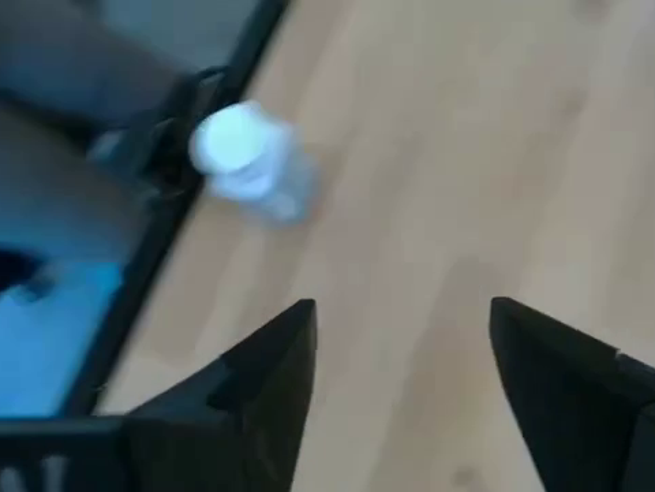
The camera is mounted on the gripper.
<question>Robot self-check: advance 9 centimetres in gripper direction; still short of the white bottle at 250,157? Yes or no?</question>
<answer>yes</answer>
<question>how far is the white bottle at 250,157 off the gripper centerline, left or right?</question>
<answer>7.4 centimetres left</answer>
